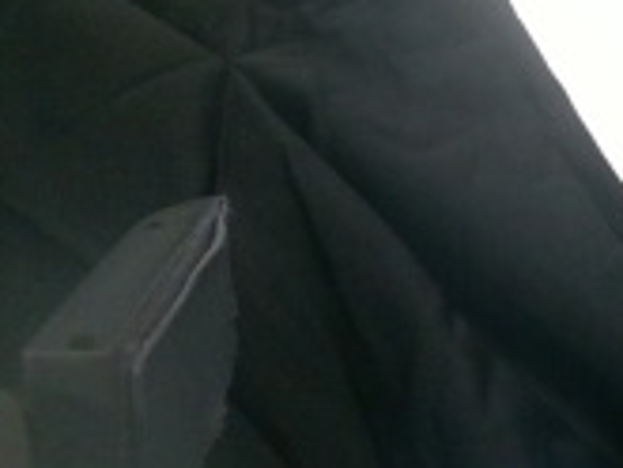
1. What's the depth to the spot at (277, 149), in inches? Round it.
~8 in
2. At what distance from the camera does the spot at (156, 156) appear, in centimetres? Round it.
~20 cm
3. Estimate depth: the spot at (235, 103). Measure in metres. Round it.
~0.20 m
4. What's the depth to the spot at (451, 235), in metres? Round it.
~0.18 m
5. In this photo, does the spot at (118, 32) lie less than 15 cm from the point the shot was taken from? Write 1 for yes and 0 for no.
0
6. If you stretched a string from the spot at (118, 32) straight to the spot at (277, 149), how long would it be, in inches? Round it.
~2 in
